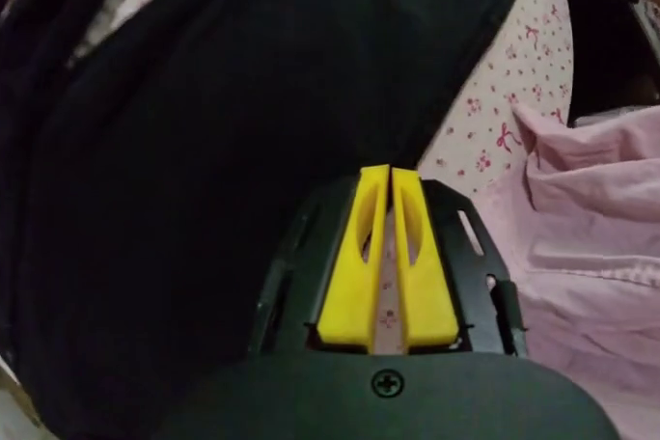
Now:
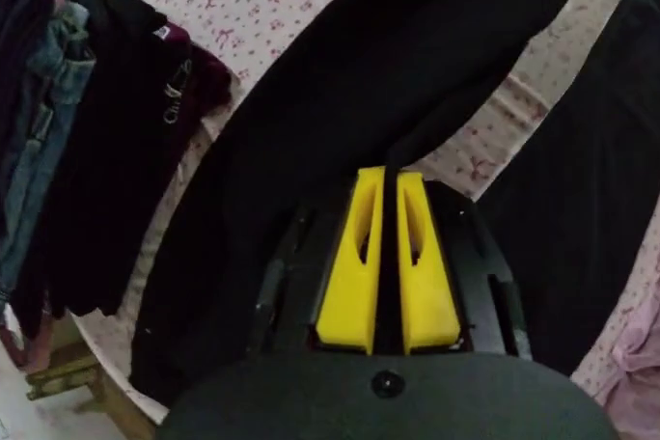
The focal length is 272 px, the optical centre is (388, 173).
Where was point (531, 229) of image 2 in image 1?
[234, 19]
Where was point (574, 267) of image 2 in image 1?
[308, 82]
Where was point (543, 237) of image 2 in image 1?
[253, 31]
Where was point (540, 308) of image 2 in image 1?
[240, 136]
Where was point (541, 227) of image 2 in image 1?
[252, 18]
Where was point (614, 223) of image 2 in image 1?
[395, 41]
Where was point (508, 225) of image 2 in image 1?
[204, 13]
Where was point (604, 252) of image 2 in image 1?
[374, 75]
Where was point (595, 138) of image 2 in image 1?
out of view
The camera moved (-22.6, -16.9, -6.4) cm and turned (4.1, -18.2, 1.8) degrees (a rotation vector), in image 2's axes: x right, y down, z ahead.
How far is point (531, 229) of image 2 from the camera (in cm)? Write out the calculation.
In image 1: (234, 19)
Lens distortion: too large to triangulate
Estimated depth ≈ 28.1 cm
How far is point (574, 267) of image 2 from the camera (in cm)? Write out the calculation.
In image 1: (308, 82)
Lens distortion: too large to triangulate
Estimated depth ≈ 27.7 cm
